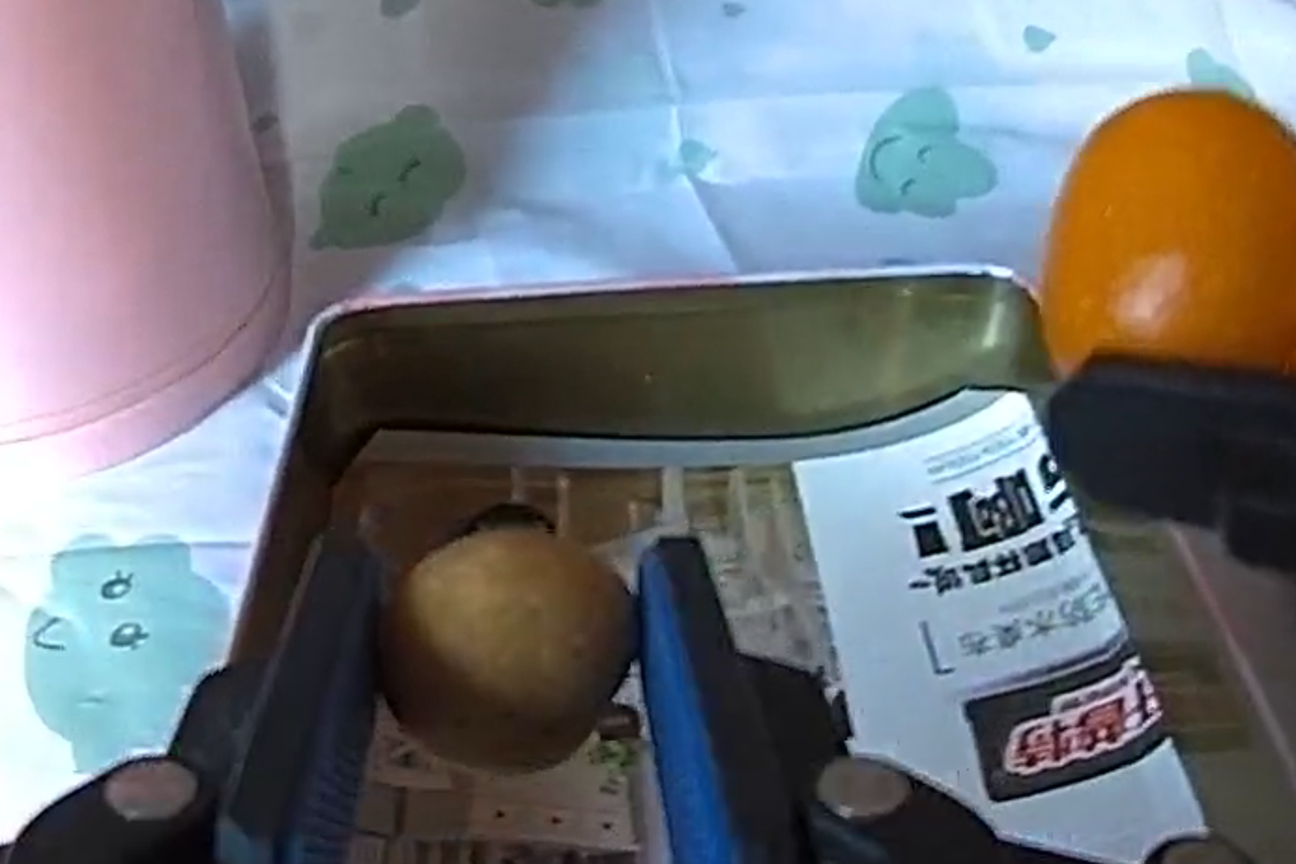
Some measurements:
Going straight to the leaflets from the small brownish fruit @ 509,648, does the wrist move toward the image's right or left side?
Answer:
right
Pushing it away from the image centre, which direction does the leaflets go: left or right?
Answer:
right
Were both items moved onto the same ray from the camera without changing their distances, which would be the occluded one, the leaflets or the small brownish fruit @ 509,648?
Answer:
the leaflets
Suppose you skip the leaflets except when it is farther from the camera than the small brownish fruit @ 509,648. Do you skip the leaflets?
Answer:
no
